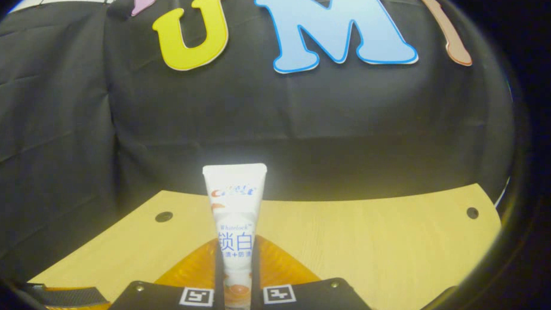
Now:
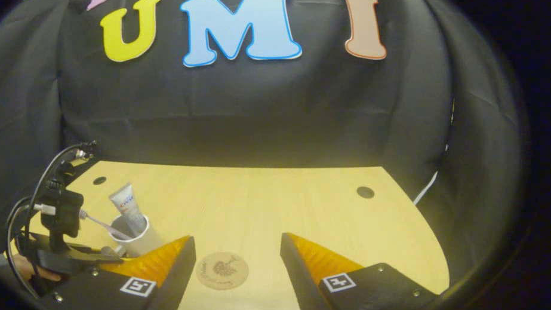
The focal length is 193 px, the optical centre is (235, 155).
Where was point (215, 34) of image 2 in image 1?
[312, 32]
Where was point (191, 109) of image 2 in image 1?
[291, 128]
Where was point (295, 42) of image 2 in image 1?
[408, 44]
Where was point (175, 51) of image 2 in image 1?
[258, 54]
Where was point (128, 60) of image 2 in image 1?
[196, 68]
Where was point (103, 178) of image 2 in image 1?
[169, 214]
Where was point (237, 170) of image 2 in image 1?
[351, 206]
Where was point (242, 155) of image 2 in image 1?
[355, 186]
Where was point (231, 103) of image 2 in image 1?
[346, 120]
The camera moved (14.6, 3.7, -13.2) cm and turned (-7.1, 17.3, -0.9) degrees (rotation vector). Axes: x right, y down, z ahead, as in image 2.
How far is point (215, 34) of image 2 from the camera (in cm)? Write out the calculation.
Match in image 1: (312, 32)
Lens distortion: too large to triangulate
Estimated depth ≈ 47.4 cm
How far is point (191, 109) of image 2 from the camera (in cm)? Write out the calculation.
Match in image 1: (291, 128)
Lens distortion: too large to triangulate
Estimated depth ≈ 61.0 cm
